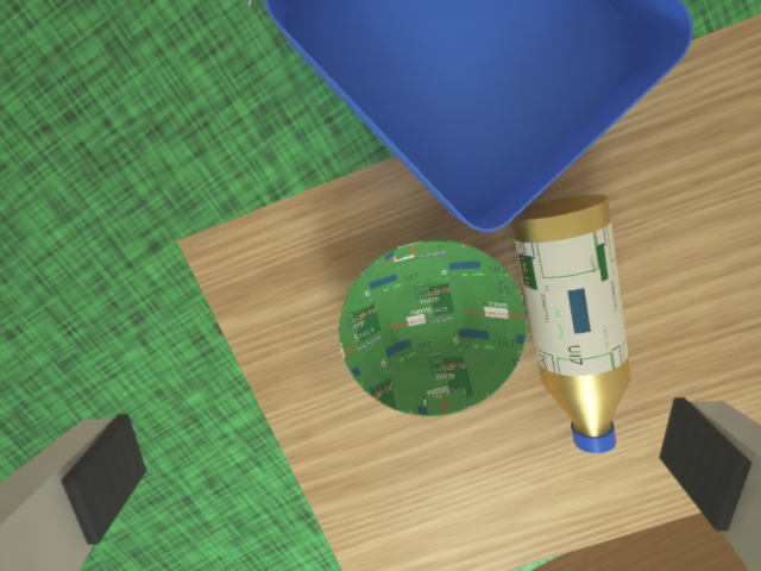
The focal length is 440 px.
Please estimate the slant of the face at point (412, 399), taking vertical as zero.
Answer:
Approximately 44°
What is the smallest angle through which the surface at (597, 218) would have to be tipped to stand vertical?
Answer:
Approximately 64°
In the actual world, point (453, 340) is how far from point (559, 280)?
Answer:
Approximately 9.8 cm
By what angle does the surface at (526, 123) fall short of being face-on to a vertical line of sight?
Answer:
Approximately 0°
